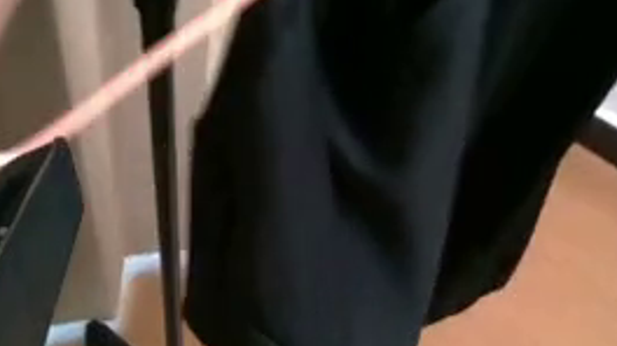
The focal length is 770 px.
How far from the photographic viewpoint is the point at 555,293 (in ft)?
4.706

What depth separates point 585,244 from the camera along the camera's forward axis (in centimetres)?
151.9

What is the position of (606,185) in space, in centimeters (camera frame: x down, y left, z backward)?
(2.8, -64.0, -163.1)

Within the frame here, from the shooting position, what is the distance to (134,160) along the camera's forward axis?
44.06 inches

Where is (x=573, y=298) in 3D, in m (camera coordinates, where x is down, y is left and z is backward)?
(0.238, -0.502, -1.430)

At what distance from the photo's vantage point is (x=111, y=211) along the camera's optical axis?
3.720 feet

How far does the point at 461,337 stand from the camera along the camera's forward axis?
135.6cm

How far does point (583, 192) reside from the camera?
161.0 centimetres

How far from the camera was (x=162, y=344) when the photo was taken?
4.190ft

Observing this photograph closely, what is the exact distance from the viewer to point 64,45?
2.639ft

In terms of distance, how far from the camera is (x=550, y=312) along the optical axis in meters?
1.406
